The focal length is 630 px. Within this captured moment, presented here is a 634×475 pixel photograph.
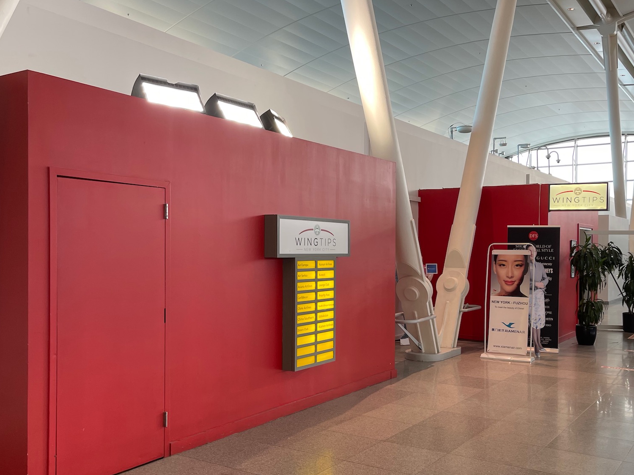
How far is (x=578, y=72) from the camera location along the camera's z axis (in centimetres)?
2364

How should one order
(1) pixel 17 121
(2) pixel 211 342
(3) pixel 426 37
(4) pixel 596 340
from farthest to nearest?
(3) pixel 426 37, (4) pixel 596 340, (2) pixel 211 342, (1) pixel 17 121

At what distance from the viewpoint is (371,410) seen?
5968mm

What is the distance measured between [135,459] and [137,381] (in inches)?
21.8

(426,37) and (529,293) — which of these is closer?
(529,293)

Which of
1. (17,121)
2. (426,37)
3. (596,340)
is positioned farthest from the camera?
(426,37)

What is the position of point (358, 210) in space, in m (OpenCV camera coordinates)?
(0.46, -0.30, 6.97)

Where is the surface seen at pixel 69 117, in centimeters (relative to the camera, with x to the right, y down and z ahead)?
(-154, -75, 404)

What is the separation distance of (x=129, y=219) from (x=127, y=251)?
0.74 feet

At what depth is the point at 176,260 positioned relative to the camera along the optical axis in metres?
4.78

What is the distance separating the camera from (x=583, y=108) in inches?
1127

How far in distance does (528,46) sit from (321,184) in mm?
17135

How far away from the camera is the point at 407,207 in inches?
316

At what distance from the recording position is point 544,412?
584 centimetres

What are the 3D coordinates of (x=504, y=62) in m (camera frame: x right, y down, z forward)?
(2.94, -2.74, 9.80)

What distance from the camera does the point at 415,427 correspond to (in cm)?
537

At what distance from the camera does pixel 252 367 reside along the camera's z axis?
18.0ft

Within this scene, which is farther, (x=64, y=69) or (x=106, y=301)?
(x=64, y=69)

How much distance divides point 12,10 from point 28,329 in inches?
72.4

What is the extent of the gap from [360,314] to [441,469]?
2.76 m

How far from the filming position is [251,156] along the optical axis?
18.0ft

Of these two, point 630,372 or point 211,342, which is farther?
point 630,372

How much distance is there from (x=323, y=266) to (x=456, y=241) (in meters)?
3.94
